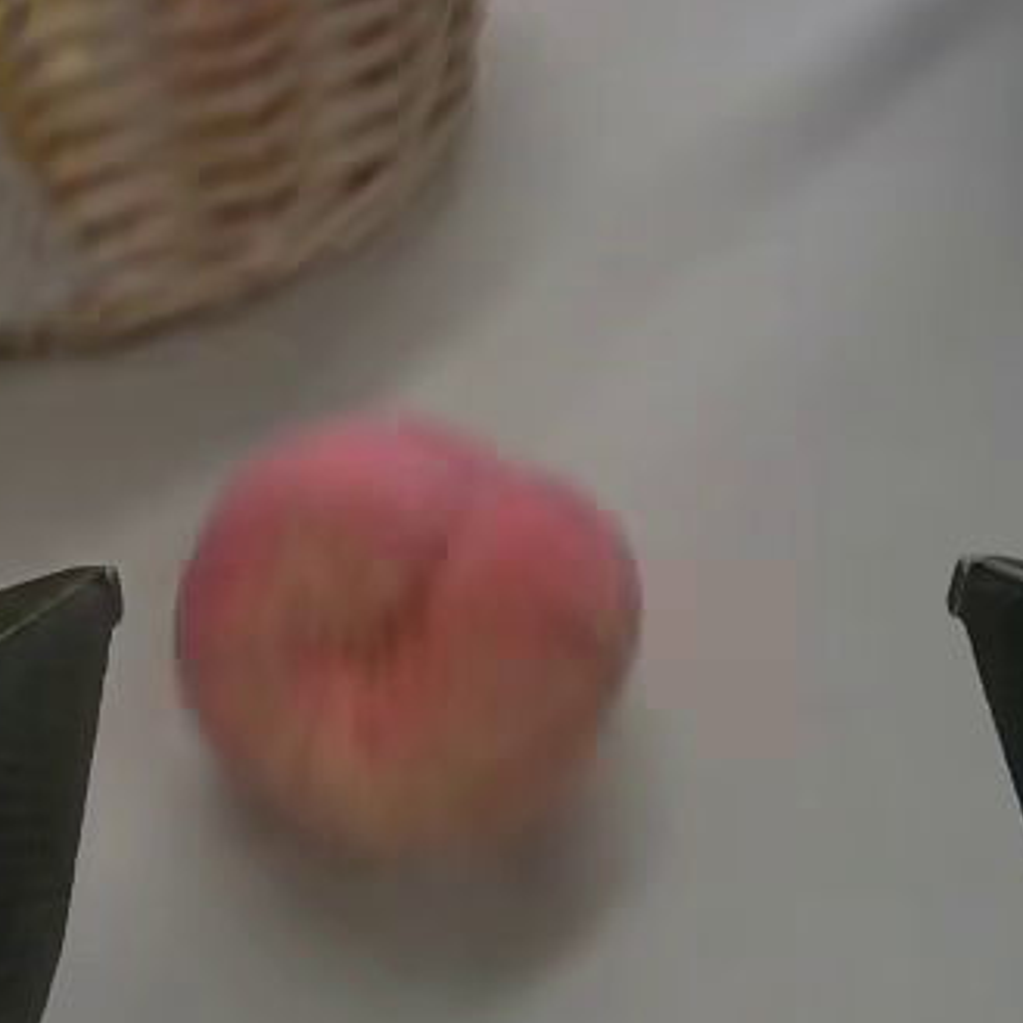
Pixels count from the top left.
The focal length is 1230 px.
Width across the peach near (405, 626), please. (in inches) Just about 2.2 inches.
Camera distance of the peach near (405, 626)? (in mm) The depth is 147 millimeters.
